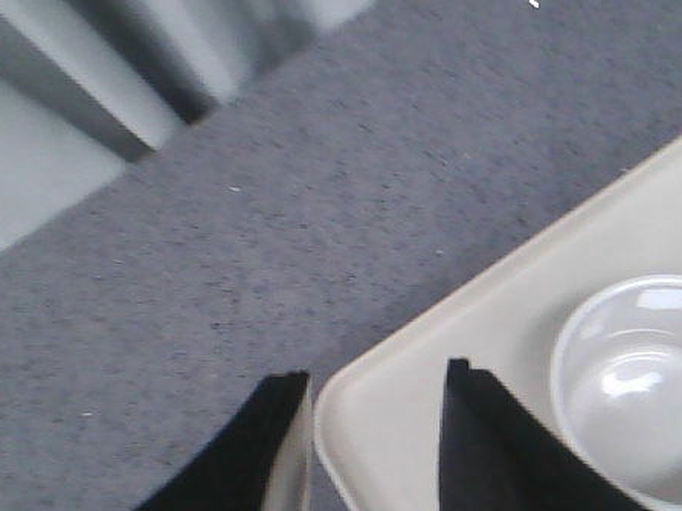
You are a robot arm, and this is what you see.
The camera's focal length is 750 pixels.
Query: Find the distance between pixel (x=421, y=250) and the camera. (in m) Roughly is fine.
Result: 0.42 metres
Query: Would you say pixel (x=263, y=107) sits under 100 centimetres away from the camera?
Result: yes
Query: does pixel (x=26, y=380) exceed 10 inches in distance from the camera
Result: yes
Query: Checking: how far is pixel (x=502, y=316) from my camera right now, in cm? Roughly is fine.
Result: 39 centimetres
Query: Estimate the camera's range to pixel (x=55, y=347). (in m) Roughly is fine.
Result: 0.47 metres
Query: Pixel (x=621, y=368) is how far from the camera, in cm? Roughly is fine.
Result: 37 centimetres
